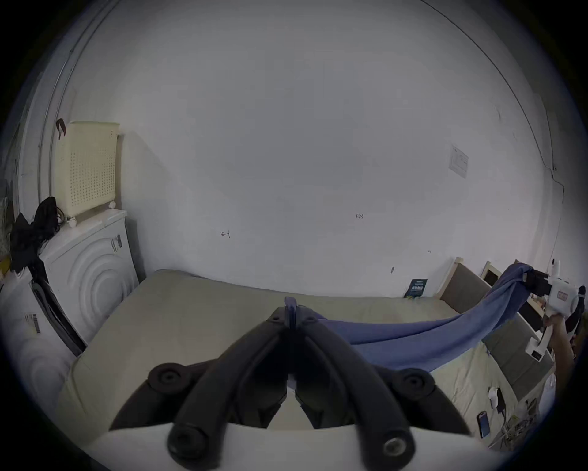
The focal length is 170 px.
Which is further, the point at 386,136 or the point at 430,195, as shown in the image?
the point at 430,195

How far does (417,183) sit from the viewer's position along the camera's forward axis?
769mm

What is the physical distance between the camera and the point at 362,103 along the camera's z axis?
2.024 feet

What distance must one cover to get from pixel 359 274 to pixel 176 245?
1060mm

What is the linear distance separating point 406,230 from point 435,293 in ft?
2.461

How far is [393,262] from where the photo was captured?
0.940 m

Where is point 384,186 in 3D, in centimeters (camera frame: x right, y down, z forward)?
(45.2, -25.0, 77.2)

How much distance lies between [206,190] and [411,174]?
1040mm

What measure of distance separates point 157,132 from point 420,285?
190.2 cm

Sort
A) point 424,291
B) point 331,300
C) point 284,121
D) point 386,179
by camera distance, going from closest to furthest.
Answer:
1. point 284,121
2. point 386,179
3. point 331,300
4. point 424,291

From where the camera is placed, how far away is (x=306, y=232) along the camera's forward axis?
2.753ft

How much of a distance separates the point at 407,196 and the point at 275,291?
89.1 centimetres

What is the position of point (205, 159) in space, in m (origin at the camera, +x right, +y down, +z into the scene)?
(-0.412, -0.354, 0.686)

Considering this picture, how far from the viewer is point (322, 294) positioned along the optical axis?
97.8 cm

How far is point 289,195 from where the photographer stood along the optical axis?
77.2 cm

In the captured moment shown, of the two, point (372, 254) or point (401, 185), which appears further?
point (372, 254)

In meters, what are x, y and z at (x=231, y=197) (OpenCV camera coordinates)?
(-0.293, -0.179, 0.760)

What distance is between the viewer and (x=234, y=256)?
0.866m

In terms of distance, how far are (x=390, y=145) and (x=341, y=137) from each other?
0.263 m

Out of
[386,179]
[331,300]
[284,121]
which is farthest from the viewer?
[331,300]

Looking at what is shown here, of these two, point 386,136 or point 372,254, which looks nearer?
point 386,136

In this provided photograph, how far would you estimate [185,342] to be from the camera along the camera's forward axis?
0.476 meters

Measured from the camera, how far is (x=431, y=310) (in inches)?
33.68
